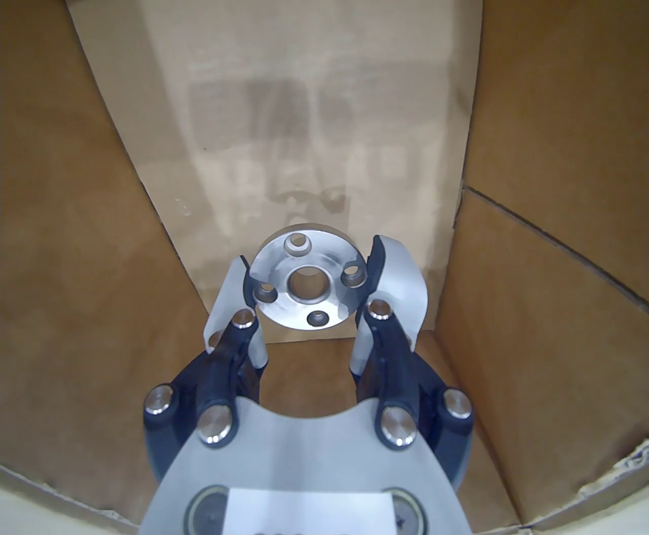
the surface at (128, 238) ↔ the surface at (286, 204) distance (centimetres) ... 10
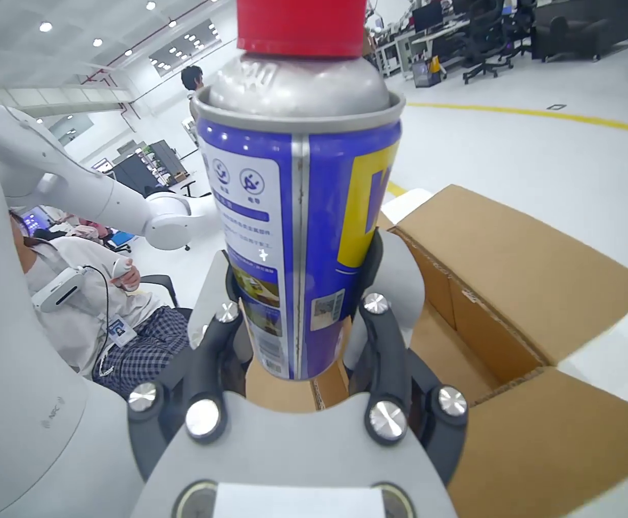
the surface at (170, 124) ↔ the surface at (420, 429) distance (centimetres) ... 686
